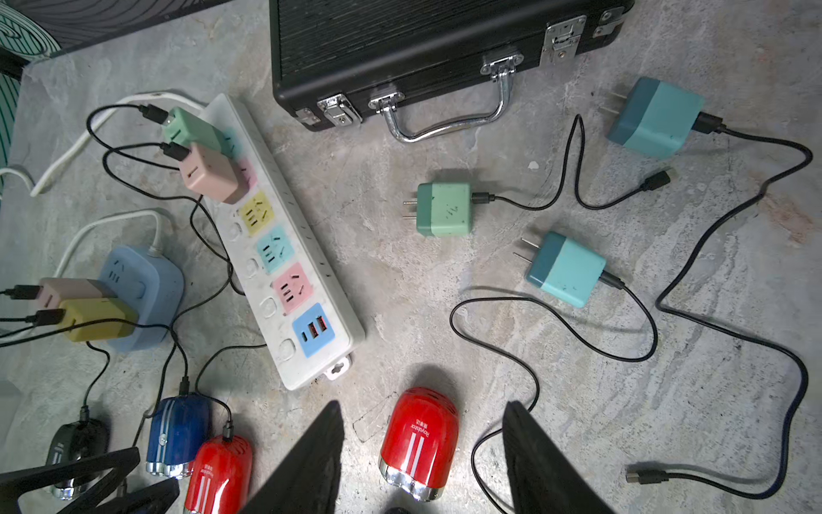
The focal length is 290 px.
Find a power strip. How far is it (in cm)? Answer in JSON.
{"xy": [312, 330], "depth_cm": 25.9}
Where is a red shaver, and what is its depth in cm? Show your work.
Pixel: (424, 425)
Edge pixels: (386, 433), (454, 453)
Size in pixels = sqrt((454 - 386)^2 + (453 - 433)^2) = 71 px
Real size: about 5.5 cm
Depth = focal length * real size / size in pixels = 290 * 5.5 / 71 = 22.5 cm
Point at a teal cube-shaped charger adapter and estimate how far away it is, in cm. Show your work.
Pixel: (566, 268)
Edge pixels: (552, 294), (579, 244)
Size in pixels = sqrt((579 - 552)^2 + (294 - 244)^2) = 57 px
Real size: about 4.1 cm
Depth = focal length * real size / size in pixels = 290 * 4.1 / 57 = 20.9 cm
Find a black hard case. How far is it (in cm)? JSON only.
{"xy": [346, 47], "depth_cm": 24.7}
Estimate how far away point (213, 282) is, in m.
0.327
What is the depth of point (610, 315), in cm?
23.0
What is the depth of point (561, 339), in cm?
23.6
